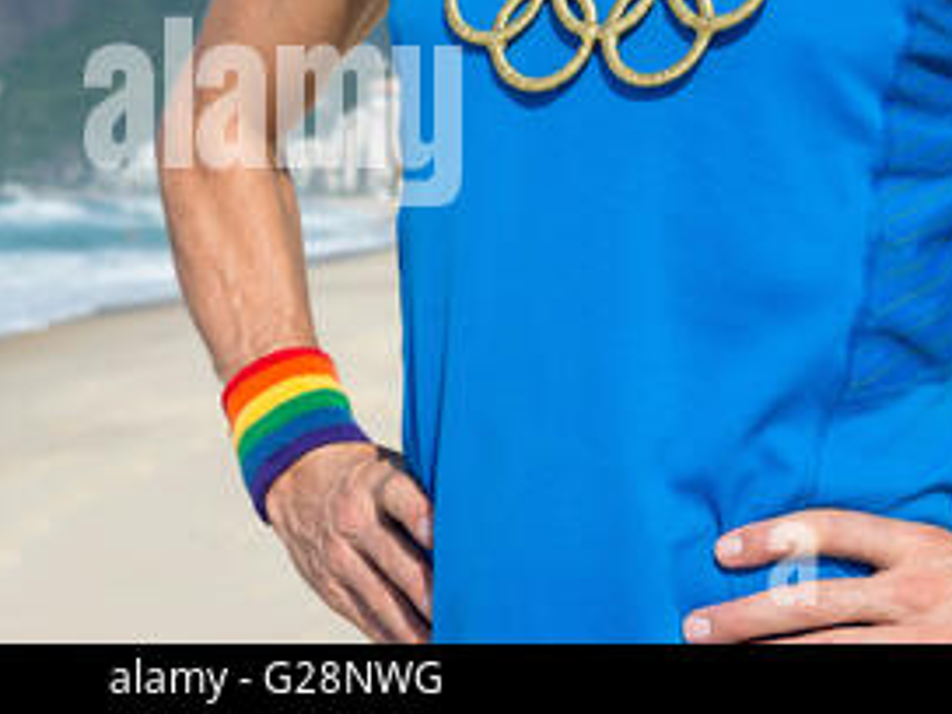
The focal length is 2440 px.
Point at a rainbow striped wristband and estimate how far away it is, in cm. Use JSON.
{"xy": [285, 414], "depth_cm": 160.7}
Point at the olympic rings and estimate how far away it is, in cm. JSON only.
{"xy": [617, 15], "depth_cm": 136.6}
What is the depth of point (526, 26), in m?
1.404
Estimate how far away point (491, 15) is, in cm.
142.5
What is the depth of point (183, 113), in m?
1.718
